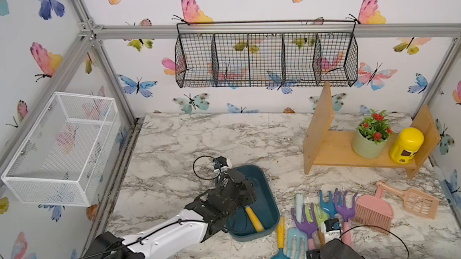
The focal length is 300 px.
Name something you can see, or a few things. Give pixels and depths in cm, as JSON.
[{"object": "teal shovel yellow handle", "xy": [258, 227], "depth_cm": 91.1}, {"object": "pink dustpan scoop", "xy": [426, 205], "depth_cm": 98.2}, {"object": "teal plastic storage box", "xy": [266, 207], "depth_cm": 96.6}, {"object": "potted red flower plant", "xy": [372, 134], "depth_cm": 92.1}, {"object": "yellow plastic jar", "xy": [411, 140], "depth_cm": 92.3}, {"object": "wooden shelf", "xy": [323, 147], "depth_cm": 104.7}]
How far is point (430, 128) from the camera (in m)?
0.915
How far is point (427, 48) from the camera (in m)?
1.022
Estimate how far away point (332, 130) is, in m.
1.193
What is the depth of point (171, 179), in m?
1.055
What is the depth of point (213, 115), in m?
1.246
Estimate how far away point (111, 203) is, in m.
1.020
